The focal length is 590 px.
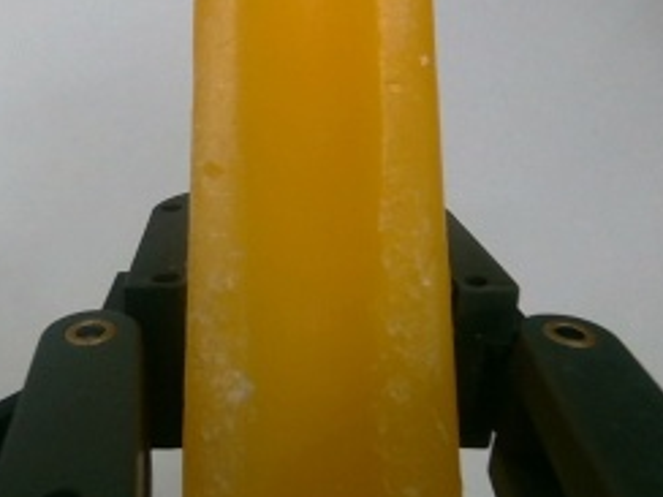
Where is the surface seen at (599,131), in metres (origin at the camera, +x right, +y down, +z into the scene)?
(0.128, -0.056, 0.302)

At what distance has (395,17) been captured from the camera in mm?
85

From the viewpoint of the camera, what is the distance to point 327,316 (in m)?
0.07

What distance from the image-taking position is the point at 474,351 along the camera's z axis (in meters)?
0.09

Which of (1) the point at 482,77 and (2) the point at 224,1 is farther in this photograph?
(1) the point at 482,77

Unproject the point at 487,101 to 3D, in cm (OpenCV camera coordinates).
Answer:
(7.4, -7.1, 29.6)

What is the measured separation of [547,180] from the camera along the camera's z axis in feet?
0.93

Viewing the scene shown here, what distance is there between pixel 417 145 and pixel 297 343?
0.102 ft

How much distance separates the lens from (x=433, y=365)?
7.5cm

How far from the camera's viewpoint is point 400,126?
0.08 meters

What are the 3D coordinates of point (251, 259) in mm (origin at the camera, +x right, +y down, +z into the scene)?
(-10, 1, 74)

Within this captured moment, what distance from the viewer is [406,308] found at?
0.249 ft

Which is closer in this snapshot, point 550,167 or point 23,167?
point 23,167

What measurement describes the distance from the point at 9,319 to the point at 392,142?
7.49 inches

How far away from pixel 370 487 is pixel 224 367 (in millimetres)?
22

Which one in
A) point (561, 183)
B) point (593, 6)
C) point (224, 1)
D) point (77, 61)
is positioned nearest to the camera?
point (224, 1)

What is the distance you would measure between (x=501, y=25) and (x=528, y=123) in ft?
0.20

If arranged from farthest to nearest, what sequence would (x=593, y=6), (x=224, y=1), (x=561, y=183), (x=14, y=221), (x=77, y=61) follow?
(x=593, y=6), (x=561, y=183), (x=77, y=61), (x=14, y=221), (x=224, y=1)

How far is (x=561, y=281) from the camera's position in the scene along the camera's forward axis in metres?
0.27

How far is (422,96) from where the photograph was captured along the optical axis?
8.3cm

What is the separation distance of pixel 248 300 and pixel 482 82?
0.26m
